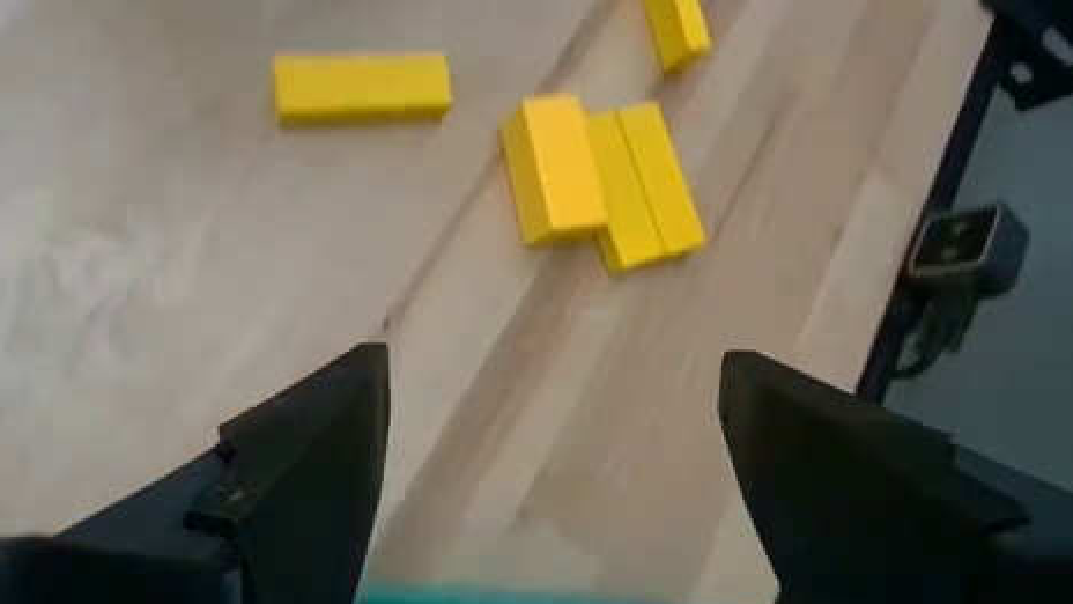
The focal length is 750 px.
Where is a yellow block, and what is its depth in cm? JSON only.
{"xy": [378, 86], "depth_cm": 31.9}
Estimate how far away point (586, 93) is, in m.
0.37
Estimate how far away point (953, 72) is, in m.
0.48
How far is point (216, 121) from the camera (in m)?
0.30
